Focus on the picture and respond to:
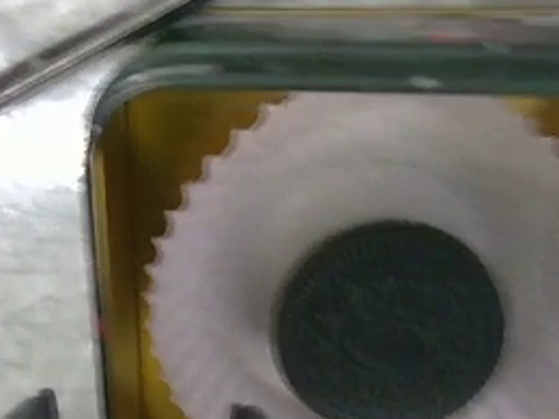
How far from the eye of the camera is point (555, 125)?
146 mm

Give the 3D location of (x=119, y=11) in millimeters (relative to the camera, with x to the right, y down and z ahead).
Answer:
(-31, -37, 163)

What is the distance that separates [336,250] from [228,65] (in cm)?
5.4

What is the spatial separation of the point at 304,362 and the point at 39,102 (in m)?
0.074

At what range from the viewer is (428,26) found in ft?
0.541

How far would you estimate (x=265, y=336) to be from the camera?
167 millimetres

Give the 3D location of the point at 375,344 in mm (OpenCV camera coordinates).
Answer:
(19, 27, 167)

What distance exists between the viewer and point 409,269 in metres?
0.163

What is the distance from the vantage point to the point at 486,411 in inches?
6.86

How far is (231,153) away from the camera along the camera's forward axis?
15.1cm

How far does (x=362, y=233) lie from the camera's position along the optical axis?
161 mm

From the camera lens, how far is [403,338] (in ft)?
0.547

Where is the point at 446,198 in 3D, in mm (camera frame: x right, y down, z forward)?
(30, -1, 158)

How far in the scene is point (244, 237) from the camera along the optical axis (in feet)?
0.521

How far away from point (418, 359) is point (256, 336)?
0.032m
